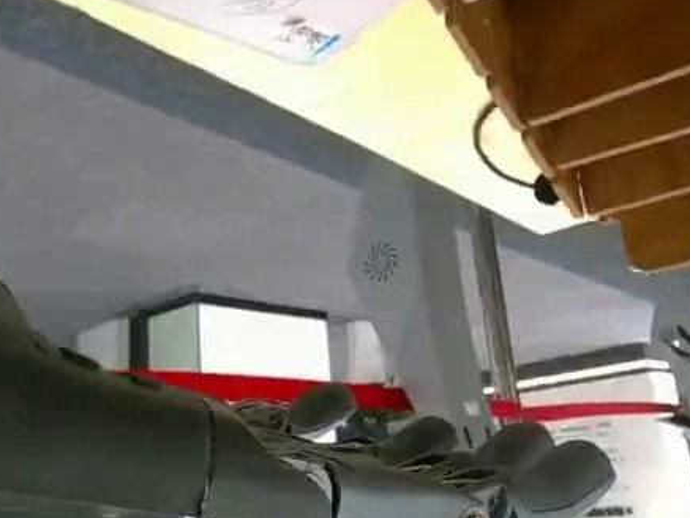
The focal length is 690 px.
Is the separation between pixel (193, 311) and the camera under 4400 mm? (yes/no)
yes
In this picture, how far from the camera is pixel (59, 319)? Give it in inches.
It's 148.8 in away.
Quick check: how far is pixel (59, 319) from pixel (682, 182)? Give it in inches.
About 153.8 in apart.
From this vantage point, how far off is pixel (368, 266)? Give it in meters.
Its depth is about 1.587 m.
